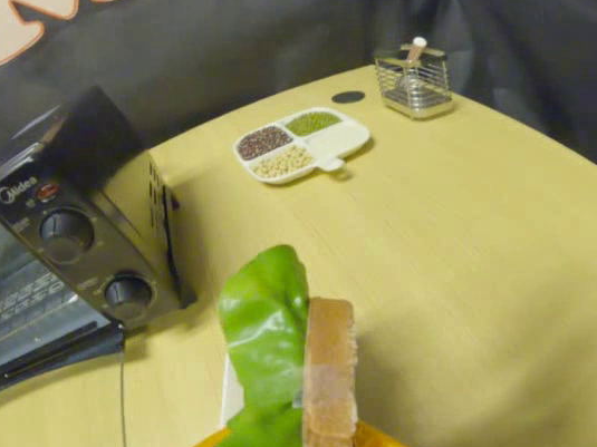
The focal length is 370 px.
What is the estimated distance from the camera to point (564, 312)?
194 millimetres

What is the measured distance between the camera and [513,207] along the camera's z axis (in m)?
0.288

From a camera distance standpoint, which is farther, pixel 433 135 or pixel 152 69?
pixel 152 69

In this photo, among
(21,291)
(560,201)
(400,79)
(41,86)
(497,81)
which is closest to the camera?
(560,201)

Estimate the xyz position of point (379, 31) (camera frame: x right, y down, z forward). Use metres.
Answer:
(0.159, -0.457, 0.636)

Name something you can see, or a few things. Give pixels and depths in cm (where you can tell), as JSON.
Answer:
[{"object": "wire basket", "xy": [414, 80]}, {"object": "toaster oven", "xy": [26, 275], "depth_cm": 35.4}, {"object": "sandwich", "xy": [294, 387]}, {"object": "worktop", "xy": [472, 242], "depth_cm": 27.0}]

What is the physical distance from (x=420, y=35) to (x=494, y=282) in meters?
0.700

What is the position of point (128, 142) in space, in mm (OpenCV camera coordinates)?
(-174, -103, 345)

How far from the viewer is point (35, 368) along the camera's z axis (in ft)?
0.823

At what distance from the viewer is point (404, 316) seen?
9.16 inches

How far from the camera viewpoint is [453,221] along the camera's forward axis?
0.295 m

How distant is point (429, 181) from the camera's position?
1.145ft

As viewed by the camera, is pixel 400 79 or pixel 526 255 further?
pixel 400 79

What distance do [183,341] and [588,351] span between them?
0.984ft

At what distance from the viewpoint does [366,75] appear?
0.641 metres

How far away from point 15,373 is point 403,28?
0.901 m

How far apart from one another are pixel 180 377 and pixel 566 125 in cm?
89.9

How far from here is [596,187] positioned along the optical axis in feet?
0.911
